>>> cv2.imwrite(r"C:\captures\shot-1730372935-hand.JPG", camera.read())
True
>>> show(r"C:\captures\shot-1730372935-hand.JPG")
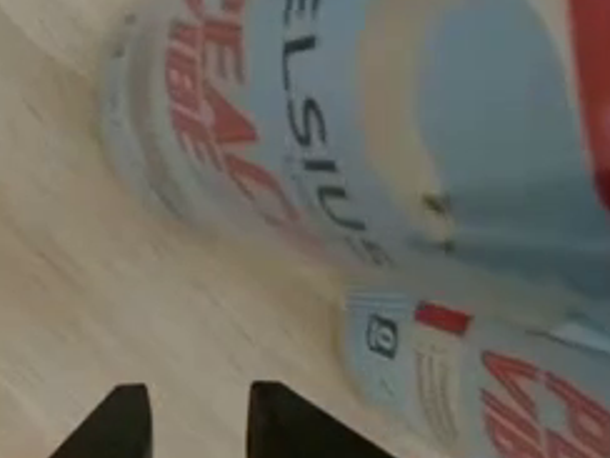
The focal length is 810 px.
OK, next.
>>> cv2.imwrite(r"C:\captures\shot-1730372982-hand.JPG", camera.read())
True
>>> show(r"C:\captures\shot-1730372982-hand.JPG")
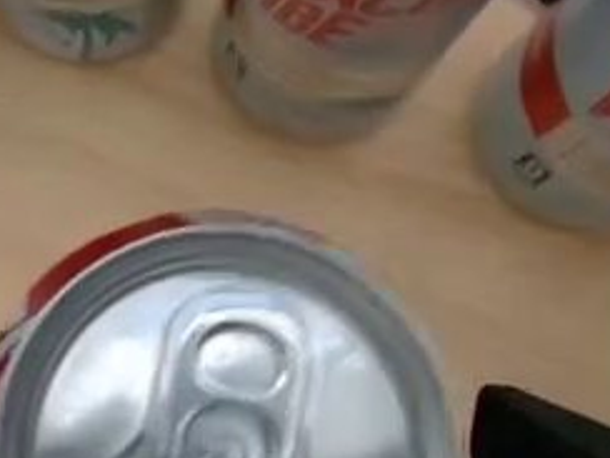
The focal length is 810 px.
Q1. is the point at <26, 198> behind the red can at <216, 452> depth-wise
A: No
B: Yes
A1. B: Yes

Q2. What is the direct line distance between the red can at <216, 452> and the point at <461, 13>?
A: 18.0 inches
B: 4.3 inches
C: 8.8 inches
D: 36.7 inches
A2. B: 4.3 inches

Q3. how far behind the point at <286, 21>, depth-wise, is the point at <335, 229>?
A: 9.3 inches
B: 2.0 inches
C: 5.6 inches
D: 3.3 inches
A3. B: 2.0 inches

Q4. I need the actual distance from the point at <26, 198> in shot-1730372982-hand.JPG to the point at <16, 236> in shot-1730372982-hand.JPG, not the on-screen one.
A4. 0.4 inches

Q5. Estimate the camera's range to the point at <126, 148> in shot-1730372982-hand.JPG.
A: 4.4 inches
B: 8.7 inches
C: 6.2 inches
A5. B: 8.7 inches

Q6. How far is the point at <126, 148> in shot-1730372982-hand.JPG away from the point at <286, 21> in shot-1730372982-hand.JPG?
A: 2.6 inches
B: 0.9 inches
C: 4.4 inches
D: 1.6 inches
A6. A: 2.6 inches

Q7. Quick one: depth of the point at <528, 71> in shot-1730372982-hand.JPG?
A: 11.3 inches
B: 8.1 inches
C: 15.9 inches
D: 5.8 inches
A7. B: 8.1 inches

